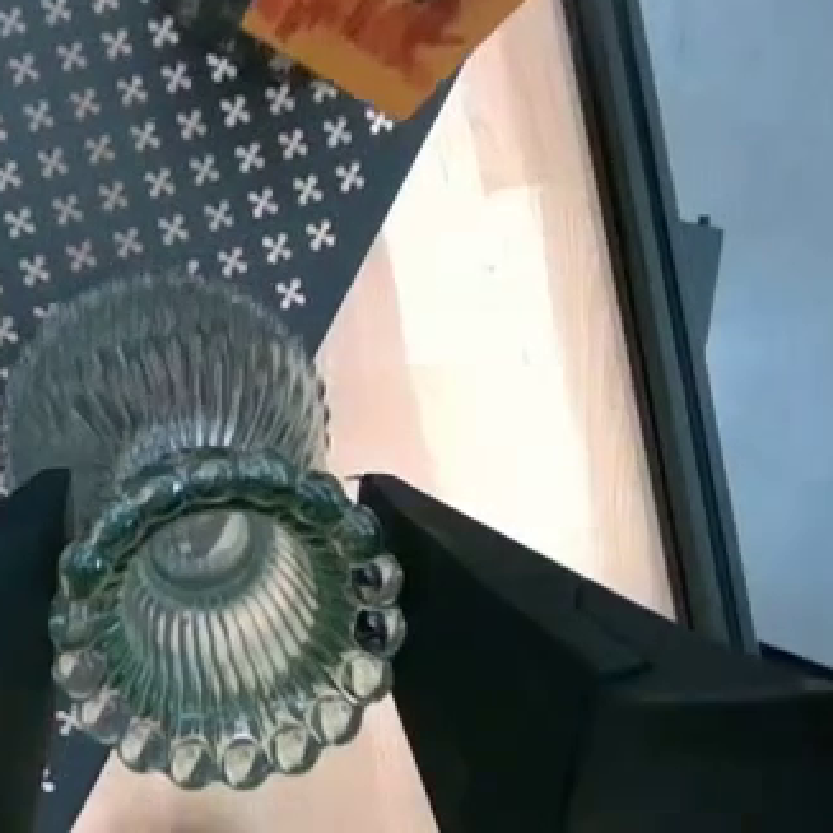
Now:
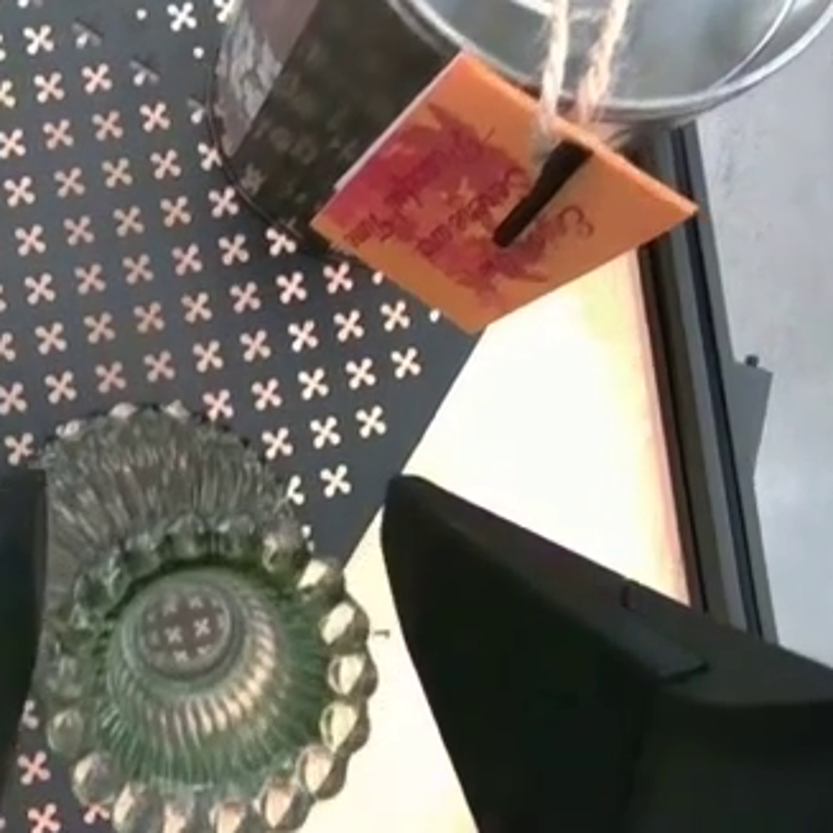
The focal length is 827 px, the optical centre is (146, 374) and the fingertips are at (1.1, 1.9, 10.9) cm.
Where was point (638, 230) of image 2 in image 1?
out of view
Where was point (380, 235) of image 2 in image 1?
[307, 23]
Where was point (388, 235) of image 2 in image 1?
[315, 21]
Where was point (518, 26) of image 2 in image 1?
out of view
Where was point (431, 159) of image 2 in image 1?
out of view
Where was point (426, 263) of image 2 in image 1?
[352, 47]
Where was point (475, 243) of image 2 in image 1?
[395, 13]
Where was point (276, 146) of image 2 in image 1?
out of view
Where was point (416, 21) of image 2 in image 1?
out of view
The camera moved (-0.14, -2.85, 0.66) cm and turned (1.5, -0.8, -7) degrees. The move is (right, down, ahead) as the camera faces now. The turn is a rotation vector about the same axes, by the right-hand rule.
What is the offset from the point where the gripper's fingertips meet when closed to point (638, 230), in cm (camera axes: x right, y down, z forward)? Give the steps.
In image 1: out of view, so can't triangulate
Depth by eye ≈ 10.9 cm
Right of the camera = (x - centre x) · depth / focal length = (638 - 146) · 10.9 / 827 = 6.5 cm
Down from the camera = (y - centre y) · depth / focal length = (230 - 374) · 10.9 / 827 = -1.9 cm
Offset = (right, down, depth) - fingertips = (6.5, -1.9, 10.9) - (1.1, 1.9, 10.9) = (5.4, -3.8, 0.0) cm
If I closed now, would that point be between the fingertips? no
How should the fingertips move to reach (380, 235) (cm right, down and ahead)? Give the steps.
In image 1: (307, 23)
Lens distortion: small
Corrected for the turn = (307, 23) rotated by (-1.5, 0.8, 7) degrees = (357, 70)
Disparity in y = 70 - 235 = -165 px
Pixels from centre = 70 - 374 = -304 px
Depth = (focal length · move down - pixels from centre · move ahead) / disparity = (827 · (-2.85) - (-304) · 0.66) / (-165) = (-2356.95 - (-200.64)) / (-165) = -2156.31 / (-165) = 13.1 cm
Right of the camera = (x - centre x) · depth / focal length = (380 - 146) · 13.1 / 827 = 3.7 cm
Down from the camera = (y - centre y) · depth / focal length = (235 - 374) · 13.1 / 827 = -2.2 cm
Offset = (right, down, depth) - fingertips = (3.7, -2.2, 13.1) - (1.1, 1.9, 10.9) = (2.6, -4.1, 2.2) cm
If I closed now, would that point be between the fingertips? no
